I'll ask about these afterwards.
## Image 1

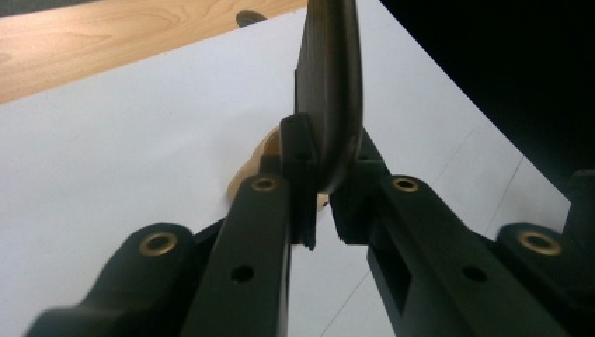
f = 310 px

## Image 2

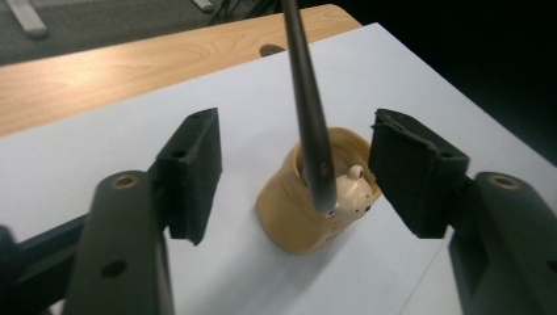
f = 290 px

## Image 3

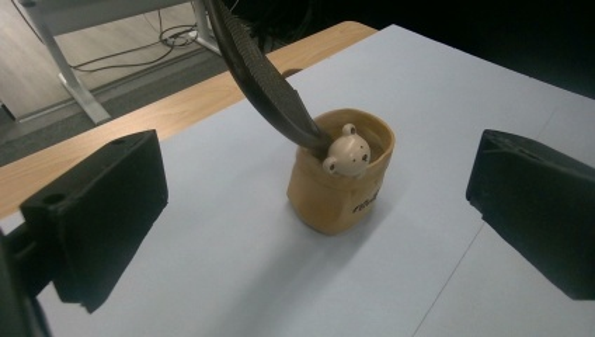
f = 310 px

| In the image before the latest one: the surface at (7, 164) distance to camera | 0.206 m. |
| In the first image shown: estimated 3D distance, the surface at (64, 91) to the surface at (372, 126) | 0.321 m. |
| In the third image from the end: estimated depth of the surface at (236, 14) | 0.403 m. |
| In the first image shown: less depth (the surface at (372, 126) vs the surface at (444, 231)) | The surface at (444, 231). |
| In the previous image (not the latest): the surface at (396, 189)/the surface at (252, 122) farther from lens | The surface at (252, 122). |
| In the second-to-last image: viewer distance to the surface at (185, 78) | 0.336 m. |
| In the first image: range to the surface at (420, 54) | 0.509 m. |
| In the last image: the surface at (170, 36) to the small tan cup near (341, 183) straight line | 2.048 m. |
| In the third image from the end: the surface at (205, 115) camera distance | 0.297 m. |
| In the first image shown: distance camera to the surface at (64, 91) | 0.253 m. |
